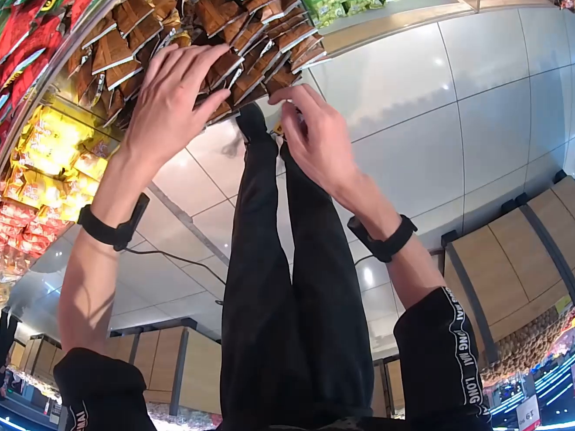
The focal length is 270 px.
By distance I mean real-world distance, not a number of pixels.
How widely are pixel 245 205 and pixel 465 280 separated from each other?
136.8 centimetres

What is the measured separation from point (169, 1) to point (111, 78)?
124 mm

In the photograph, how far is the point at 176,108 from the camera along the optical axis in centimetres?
23.3

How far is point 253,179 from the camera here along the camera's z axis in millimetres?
875

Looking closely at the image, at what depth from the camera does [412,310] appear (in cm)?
33.2

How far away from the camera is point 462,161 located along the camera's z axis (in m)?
1.195

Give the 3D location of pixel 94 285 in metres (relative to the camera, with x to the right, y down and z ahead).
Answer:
(-0.211, 0.077, 0.230)

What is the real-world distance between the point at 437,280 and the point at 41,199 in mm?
640

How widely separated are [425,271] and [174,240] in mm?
1426

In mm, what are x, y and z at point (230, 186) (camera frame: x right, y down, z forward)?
(-266, -139, 1229)

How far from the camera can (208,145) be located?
1074 mm

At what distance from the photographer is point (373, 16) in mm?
323

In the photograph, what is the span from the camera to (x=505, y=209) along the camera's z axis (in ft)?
4.843

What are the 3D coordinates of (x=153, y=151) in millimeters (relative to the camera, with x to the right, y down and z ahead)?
(-135, -67, 243)

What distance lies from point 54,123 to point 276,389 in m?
0.584

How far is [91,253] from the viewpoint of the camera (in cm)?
22.8

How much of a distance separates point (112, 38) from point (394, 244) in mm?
429

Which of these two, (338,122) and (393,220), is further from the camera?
(393,220)

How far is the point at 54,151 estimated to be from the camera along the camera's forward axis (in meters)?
0.293
